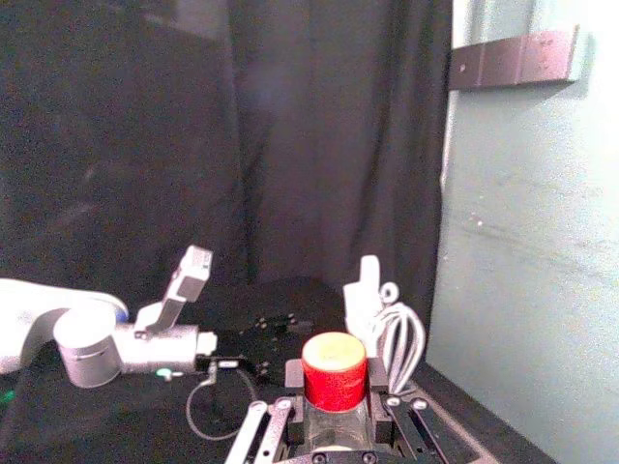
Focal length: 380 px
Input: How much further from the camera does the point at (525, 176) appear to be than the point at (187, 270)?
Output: approximately 39.2 centimetres
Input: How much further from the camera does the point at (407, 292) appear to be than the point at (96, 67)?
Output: approximately 32.6 centimetres
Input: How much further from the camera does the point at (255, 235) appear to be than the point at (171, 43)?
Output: approximately 19.3 centimetres
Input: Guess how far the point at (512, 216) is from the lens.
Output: approximately 79.4 centimetres
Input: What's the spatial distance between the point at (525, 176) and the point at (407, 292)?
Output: approximately 41.0 centimetres
